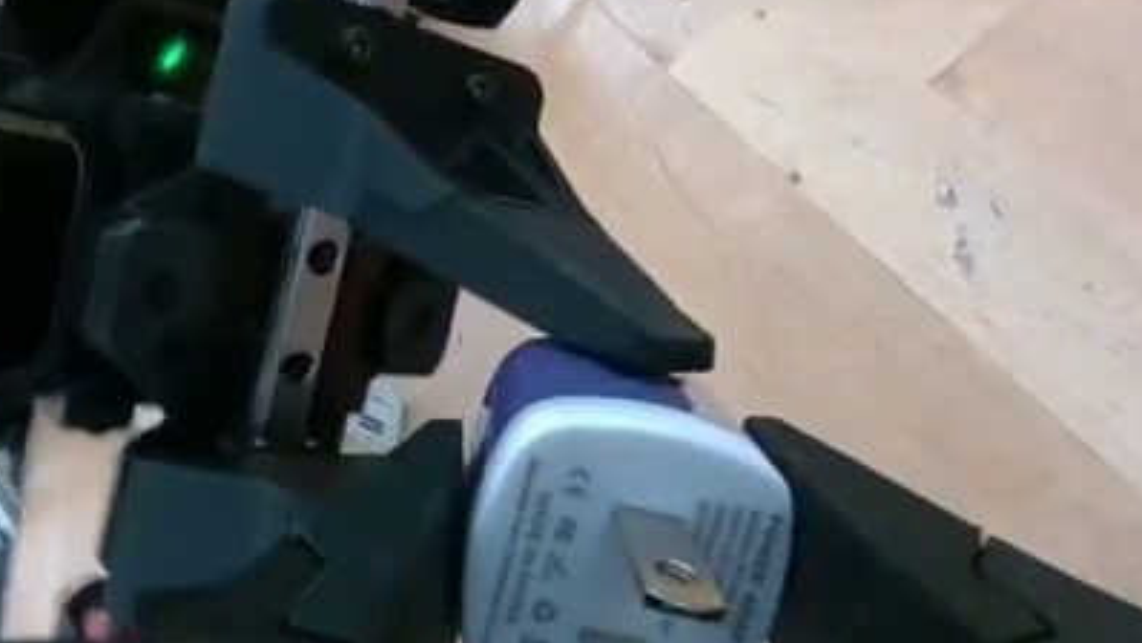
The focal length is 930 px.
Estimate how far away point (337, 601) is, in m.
0.063
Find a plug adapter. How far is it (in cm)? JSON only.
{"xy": [632, 518], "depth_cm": 8.7}
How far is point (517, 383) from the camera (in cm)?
10.1
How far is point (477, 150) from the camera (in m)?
0.151
